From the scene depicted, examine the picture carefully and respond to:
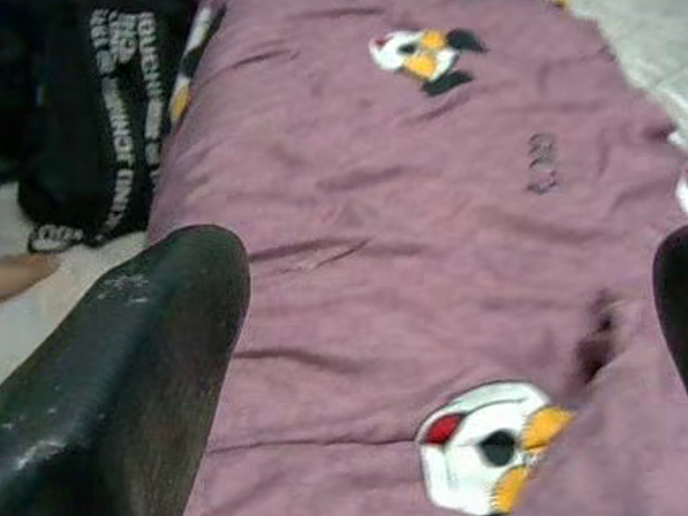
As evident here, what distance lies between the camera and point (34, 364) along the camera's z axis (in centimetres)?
6.6

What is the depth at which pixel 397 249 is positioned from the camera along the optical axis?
435 mm

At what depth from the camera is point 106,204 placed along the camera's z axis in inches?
39.15

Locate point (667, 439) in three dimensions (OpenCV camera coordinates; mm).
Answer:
(135, 76, 266)

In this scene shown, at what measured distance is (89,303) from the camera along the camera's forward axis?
75 millimetres

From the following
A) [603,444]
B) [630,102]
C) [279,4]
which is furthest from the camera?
[279,4]

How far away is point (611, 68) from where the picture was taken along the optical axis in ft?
2.293

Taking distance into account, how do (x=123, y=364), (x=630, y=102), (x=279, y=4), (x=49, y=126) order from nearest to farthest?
(x=123, y=364) → (x=630, y=102) → (x=279, y=4) → (x=49, y=126)

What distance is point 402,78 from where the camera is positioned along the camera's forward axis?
652 millimetres

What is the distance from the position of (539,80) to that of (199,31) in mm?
465

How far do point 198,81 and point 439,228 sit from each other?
352mm

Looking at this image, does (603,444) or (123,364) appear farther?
(603,444)

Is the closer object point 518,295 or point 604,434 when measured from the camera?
point 604,434

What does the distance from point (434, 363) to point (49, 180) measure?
81.6 centimetres

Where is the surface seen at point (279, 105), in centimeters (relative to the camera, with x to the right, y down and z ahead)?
(-5.7, -13.6, 58.9)

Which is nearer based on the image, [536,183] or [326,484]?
[326,484]

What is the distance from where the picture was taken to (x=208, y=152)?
21.22 inches

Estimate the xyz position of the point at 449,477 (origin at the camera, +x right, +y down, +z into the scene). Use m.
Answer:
(0.049, 0.101, 0.305)

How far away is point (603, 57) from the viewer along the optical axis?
72.1cm

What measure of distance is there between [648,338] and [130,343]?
0.278m

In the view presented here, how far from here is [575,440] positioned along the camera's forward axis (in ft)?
0.859

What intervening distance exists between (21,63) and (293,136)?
685mm

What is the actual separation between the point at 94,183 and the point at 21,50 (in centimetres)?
24.4
